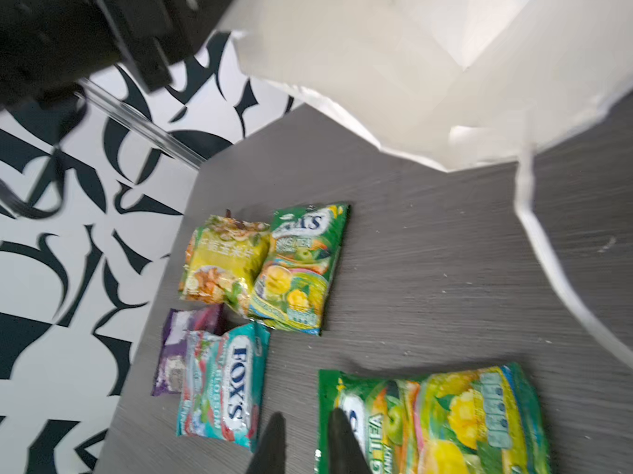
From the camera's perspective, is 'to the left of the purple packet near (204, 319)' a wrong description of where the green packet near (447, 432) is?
yes

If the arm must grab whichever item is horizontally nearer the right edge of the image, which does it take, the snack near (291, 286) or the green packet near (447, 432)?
the green packet

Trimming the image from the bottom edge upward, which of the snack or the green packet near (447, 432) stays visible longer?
the snack

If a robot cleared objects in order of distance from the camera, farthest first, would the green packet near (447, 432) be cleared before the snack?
no

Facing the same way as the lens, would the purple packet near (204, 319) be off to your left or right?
left

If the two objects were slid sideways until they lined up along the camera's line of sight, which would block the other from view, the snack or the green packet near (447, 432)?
the green packet

